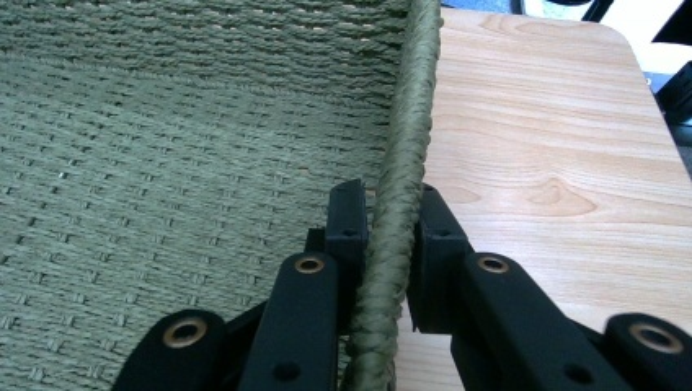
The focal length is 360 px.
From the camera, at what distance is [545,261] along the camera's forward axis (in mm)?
187

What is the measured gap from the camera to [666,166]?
0.724ft

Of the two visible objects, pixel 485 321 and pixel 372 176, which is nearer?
pixel 485 321

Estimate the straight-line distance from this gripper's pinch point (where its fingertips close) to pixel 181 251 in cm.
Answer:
12.1

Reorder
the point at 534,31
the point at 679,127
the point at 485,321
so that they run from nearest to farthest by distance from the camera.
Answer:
1. the point at 485,321
2. the point at 534,31
3. the point at 679,127

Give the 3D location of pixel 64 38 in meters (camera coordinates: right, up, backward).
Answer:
(-0.186, 0.106, -0.234)

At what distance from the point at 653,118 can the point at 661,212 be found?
81 mm

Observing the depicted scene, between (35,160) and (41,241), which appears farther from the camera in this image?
(35,160)

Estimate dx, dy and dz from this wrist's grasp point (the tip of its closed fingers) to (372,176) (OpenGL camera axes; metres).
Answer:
(0.007, 0.020, -0.091)

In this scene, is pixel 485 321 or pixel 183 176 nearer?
pixel 485 321

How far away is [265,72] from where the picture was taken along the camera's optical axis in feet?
0.744

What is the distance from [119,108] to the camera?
0.237m

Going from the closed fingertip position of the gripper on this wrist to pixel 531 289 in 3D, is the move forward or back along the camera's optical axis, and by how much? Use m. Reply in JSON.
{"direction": "back", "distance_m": 0.046}

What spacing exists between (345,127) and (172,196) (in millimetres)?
110

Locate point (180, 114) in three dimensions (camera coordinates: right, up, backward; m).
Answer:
(-0.109, 0.054, -0.233)

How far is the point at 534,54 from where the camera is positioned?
0.278 meters

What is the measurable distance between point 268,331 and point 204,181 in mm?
169

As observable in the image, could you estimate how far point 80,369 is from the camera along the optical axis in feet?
0.508

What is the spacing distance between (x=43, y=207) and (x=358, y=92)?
19.5 centimetres

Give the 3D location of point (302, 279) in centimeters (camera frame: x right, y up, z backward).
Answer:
(-0.8, -1.6, -7.0)

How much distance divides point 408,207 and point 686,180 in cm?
23.5

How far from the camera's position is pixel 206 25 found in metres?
0.207

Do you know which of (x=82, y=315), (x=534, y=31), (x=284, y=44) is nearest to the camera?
(x=82, y=315)

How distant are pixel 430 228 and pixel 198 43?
0.666 ft

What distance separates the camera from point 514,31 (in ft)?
0.959

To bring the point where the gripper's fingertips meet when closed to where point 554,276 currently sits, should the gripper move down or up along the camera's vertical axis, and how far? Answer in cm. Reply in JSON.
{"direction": "down", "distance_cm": 3.3}

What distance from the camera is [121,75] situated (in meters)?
0.248
